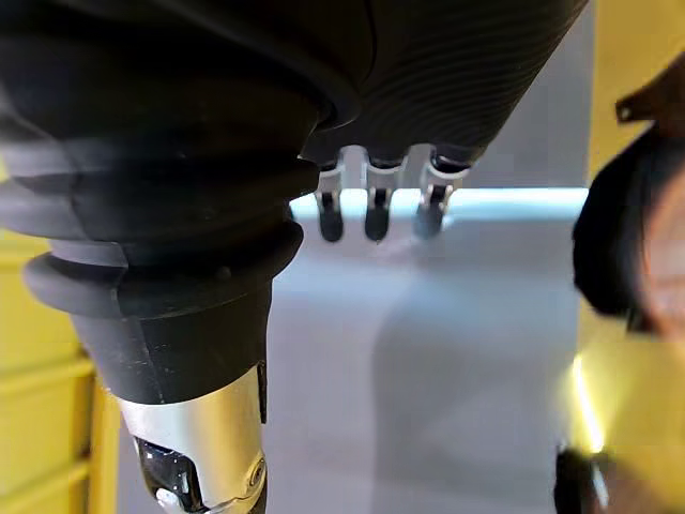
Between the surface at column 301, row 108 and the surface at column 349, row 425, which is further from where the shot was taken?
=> The surface at column 349, row 425.
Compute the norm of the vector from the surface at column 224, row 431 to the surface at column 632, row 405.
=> 30 cm.
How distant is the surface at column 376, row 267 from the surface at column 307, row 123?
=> 68 cm.
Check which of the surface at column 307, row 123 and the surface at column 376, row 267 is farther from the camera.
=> The surface at column 376, row 267.
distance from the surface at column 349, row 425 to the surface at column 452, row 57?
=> 81 cm.
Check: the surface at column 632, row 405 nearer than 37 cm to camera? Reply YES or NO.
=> YES.
